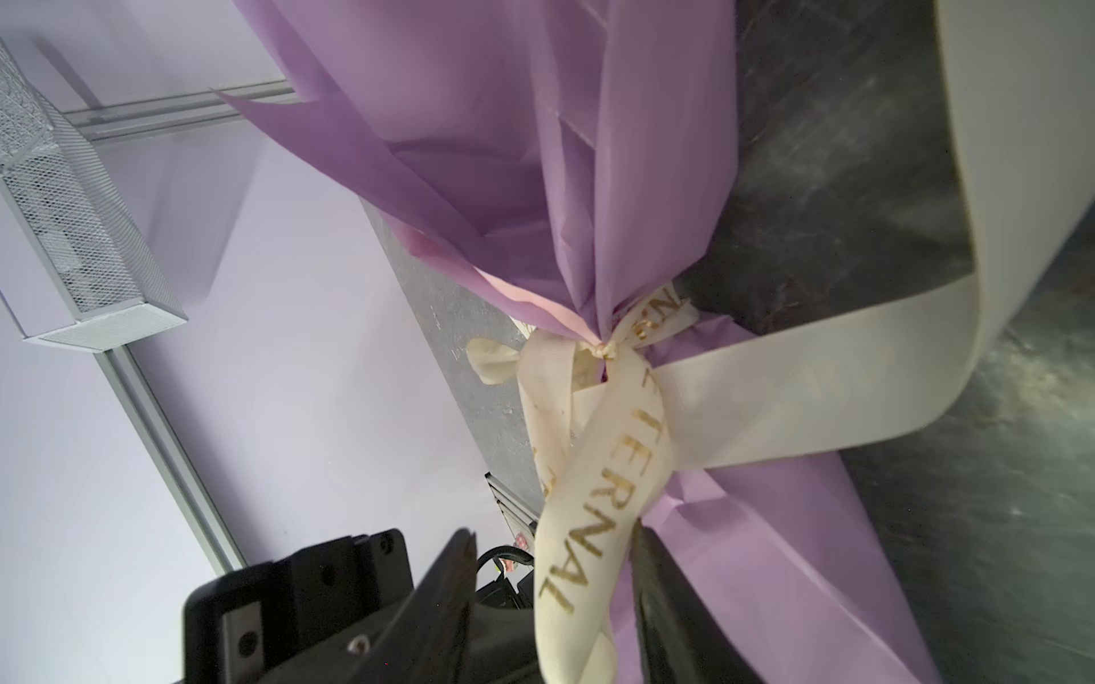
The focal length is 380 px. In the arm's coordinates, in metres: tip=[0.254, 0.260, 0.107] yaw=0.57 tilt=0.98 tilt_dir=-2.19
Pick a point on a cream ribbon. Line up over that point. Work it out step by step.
Cream ribbon: at (597, 474)
Spot straight below the gripper: (765, 365)
Error right in the picture: about -0.003 m
Error up in the picture: about 0.014 m (measured parallel to the ground, though from here the point appears below the landing spot)
Picture right, in the arm's axes = (cos(yaw), sin(yaw)) = (cos(0.57), sin(0.57)) = (0.842, 0.540)
Picture up, in the arm's axes = (-sin(yaw), cos(yaw)) = (-0.540, 0.842)
Move = error right * picture right + error up * picture up = -0.003 * (0.842, 0.540) + 0.014 * (-0.540, 0.842) = (-0.010, 0.010) m
Target = tip + move = (0.254, 0.260) + (-0.010, 0.010) = (0.244, 0.270) m
Distance to move = sqrt((-0.010)^2 + 0.010^2) = 0.014 m
Lined up before the move (within 0.02 m)? 0.014 < 0.02, so yes
